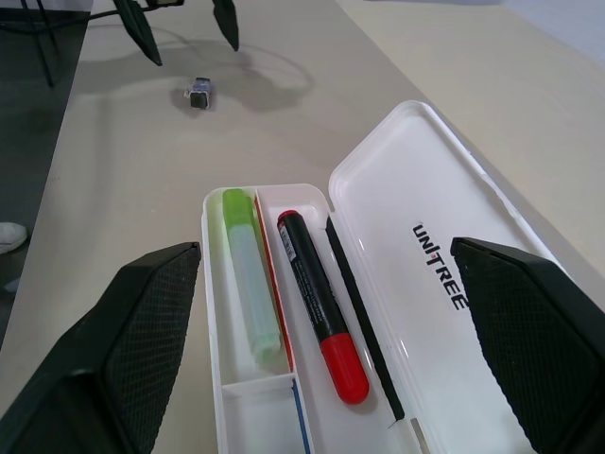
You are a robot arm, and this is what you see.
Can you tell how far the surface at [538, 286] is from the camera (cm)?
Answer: Somewhere near 6.8 cm.
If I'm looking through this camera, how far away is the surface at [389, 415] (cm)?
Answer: The surface at [389, 415] sits about 19.9 cm away.
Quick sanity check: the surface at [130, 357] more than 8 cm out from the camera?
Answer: No.
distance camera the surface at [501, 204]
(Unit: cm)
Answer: Looks like 18.6 cm.
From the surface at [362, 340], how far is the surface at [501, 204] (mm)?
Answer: I get 109 mm.
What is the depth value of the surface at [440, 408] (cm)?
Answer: 18.7 cm or so.
